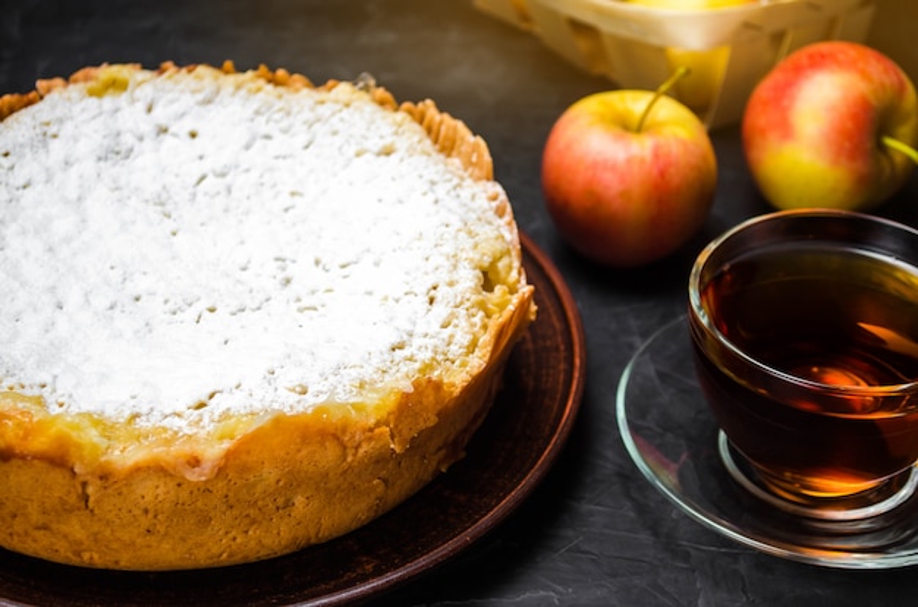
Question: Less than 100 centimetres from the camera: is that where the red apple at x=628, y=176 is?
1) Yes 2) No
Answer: 1

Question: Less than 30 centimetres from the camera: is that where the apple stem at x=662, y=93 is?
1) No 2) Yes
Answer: 1

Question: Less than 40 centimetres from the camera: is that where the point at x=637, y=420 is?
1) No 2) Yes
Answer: 1

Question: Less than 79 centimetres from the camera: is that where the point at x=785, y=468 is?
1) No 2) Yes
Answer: 2

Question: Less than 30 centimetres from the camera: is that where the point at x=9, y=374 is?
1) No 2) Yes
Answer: 1

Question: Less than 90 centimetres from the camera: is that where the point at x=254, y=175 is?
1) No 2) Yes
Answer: 2

